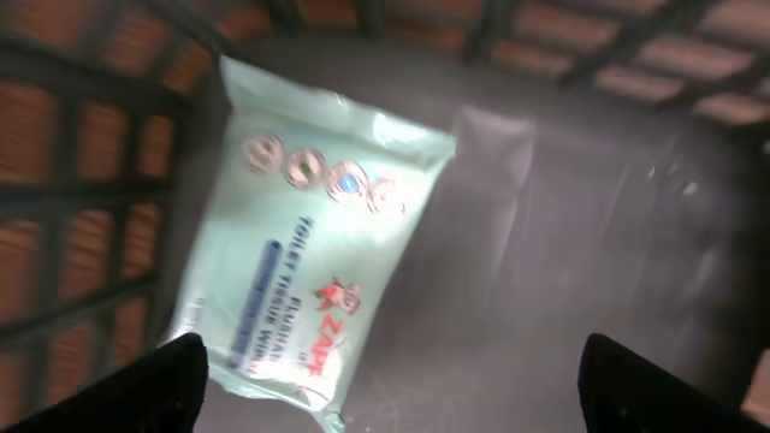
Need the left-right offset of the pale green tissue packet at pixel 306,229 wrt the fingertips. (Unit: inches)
left by 1.1 in
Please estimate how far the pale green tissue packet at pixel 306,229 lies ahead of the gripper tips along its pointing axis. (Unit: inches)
about 2.0 in
